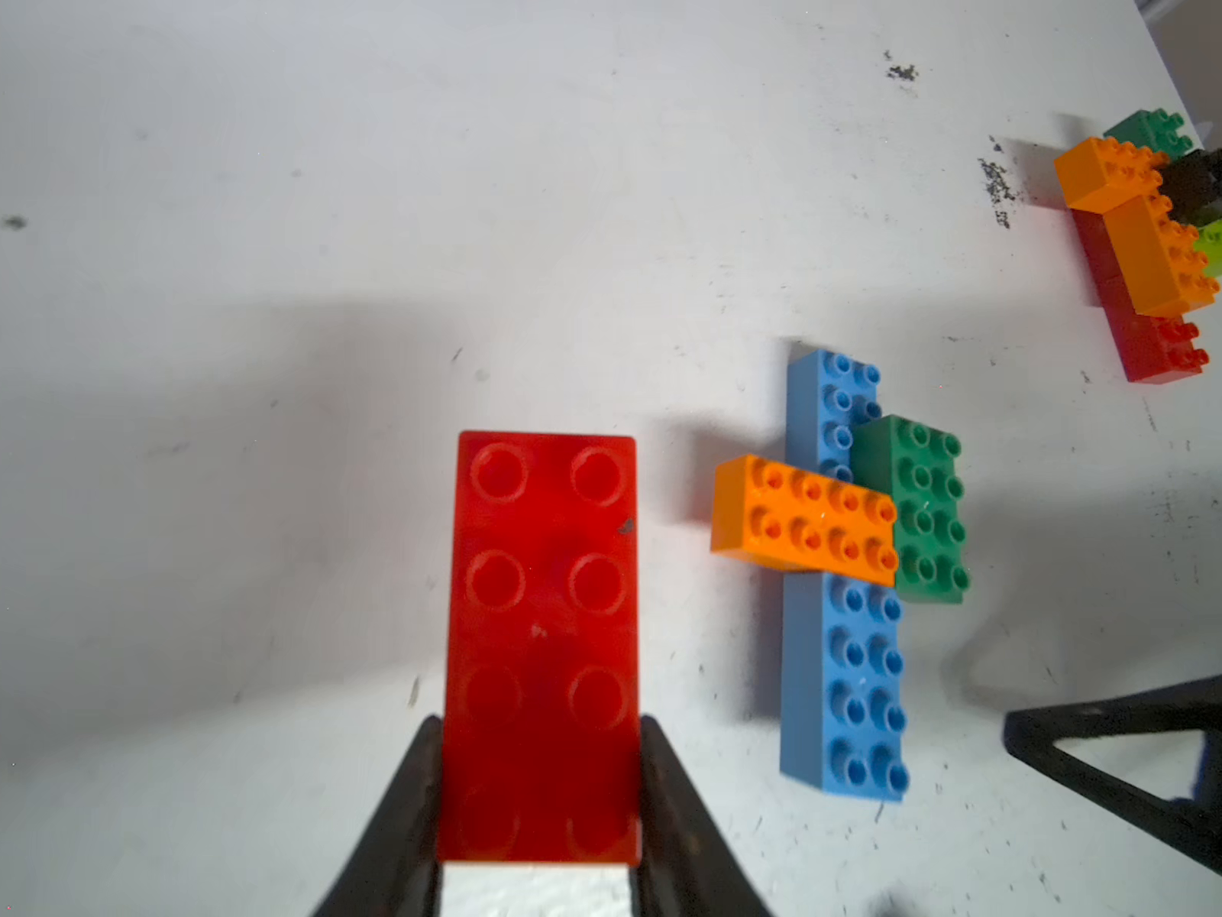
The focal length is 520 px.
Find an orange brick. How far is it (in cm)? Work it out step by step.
Position in the image: (791, 520)
Edges: (714, 499), (893, 544)
Span in pixels = √((893 - 714)² + (544 - 499)²) = 185 px
Real span ≈ 6.7 cm
Distance from the camera = focal length · real span / span in pixels = 520 · 6.7 / 185 = 18.8 cm
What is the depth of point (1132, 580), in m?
0.275
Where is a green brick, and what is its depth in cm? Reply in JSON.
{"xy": [903, 456], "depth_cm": 20.0}
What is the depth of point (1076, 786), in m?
0.193
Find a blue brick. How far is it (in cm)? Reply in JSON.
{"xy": [842, 724], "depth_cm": 16.5}
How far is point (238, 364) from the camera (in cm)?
17.6
